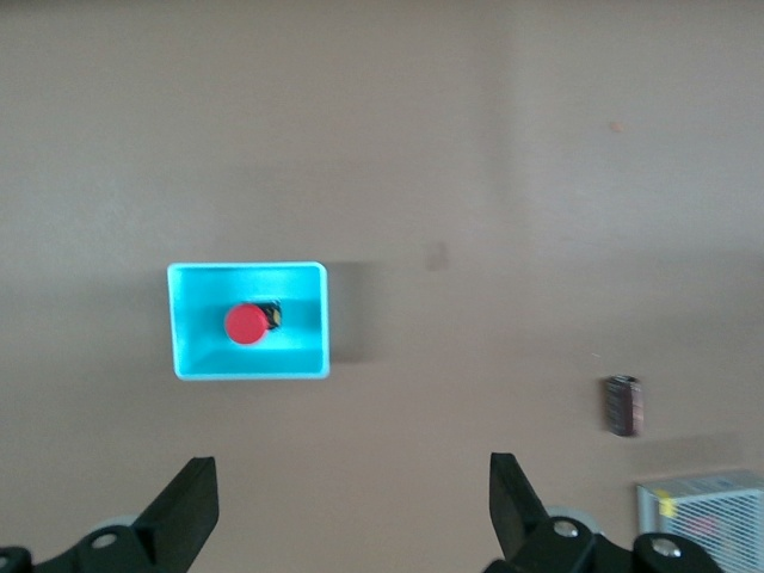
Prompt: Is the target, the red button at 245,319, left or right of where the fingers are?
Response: Left.

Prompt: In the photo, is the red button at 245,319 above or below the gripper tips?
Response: Above.

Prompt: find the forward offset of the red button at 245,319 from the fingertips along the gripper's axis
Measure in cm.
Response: 26 cm.

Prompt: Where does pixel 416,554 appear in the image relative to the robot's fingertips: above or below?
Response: Below.

